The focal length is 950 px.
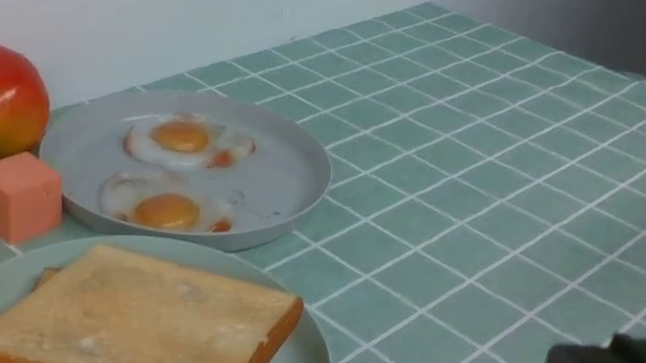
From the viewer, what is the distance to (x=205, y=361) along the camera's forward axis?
0.39 m

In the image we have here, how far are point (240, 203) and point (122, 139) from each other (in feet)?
0.34

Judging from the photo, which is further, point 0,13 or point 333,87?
point 333,87

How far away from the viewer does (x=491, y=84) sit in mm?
828

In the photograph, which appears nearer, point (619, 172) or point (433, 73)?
point (619, 172)

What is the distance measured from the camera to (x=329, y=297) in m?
0.53

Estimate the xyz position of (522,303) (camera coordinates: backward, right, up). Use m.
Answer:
(-0.552, 0.112, -0.069)

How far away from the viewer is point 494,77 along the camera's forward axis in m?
0.84

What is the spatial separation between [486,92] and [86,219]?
0.39 m

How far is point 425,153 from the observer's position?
69.7cm

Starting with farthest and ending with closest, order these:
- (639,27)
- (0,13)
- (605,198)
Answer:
(639,27)
(605,198)
(0,13)

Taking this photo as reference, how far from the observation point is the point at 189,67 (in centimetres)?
76.4

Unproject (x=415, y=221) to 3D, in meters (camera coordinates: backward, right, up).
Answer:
(-0.613, 0.059, -0.026)

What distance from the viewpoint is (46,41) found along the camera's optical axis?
2.112 ft

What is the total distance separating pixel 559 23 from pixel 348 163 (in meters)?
0.68

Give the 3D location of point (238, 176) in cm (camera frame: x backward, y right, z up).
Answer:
(-62.1, -5.5, 0.3)

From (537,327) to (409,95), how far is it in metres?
0.29

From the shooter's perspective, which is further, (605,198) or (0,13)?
(605,198)

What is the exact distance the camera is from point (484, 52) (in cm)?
89.1

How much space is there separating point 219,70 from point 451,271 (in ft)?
0.98

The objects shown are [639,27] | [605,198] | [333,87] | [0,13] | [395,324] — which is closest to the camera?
[395,324]

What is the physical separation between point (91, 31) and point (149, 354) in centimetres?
34.6

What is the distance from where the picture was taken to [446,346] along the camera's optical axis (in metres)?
0.51
